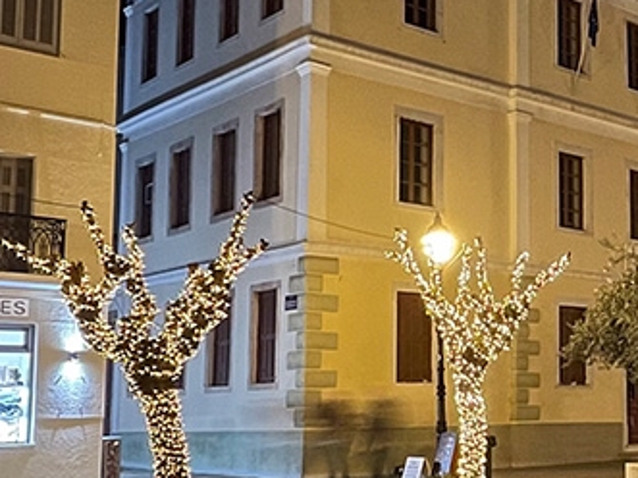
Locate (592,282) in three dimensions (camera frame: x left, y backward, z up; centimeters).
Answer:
(-644, -3079, -106)

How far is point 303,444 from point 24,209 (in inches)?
258

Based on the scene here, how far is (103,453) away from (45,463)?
1078mm

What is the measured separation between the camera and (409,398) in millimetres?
27152

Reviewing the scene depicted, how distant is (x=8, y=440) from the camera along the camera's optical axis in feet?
73.0

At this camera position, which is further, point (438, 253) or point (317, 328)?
point (317, 328)

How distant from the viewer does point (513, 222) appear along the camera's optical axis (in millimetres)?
29401

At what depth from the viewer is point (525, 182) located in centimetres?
2955

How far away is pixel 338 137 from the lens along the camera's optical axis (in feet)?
87.0

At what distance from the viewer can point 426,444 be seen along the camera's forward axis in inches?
1064

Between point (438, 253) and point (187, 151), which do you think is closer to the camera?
point (438, 253)

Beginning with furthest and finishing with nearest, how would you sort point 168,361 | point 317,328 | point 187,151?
point 187,151 > point 317,328 > point 168,361

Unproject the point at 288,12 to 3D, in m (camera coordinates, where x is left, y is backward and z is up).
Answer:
(0.49, -27.10, 4.50)

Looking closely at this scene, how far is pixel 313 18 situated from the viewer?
26335mm

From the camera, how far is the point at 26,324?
2244 cm

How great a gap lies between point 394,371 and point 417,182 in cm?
403

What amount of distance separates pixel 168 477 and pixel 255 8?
13.4m

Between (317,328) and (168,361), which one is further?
(317,328)

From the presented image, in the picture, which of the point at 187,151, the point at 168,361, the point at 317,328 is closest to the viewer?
the point at 168,361

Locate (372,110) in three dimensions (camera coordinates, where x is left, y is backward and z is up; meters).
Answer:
(-1.17, -27.31, 2.59)

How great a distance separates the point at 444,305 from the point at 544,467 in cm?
856

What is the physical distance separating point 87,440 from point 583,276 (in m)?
12.6

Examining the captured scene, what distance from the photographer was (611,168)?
31.7 metres
